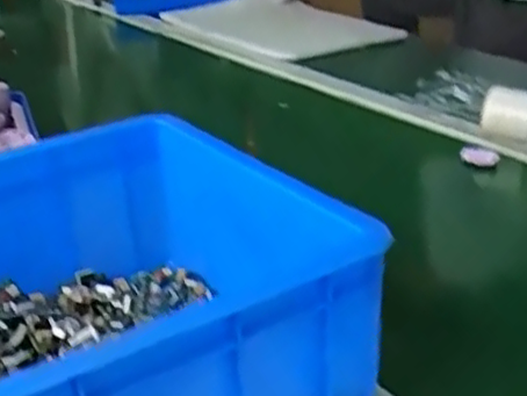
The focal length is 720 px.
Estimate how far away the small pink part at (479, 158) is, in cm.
78.0
